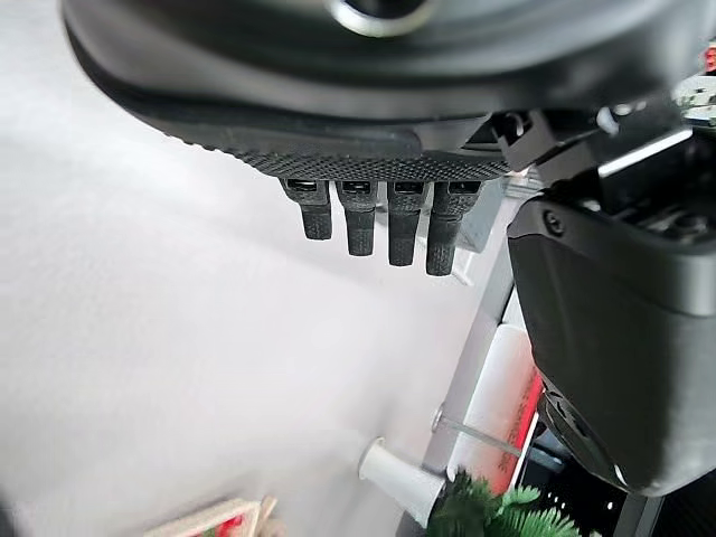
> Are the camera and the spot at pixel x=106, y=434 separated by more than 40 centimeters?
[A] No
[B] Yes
[B]
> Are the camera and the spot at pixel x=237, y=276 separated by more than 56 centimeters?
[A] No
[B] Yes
[B]
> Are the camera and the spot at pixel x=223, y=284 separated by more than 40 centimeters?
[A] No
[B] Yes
[B]
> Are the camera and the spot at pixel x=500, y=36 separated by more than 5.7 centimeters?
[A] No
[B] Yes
[A]
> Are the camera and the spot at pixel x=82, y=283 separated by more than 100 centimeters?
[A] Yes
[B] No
[B]
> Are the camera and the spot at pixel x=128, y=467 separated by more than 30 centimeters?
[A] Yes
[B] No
[A]
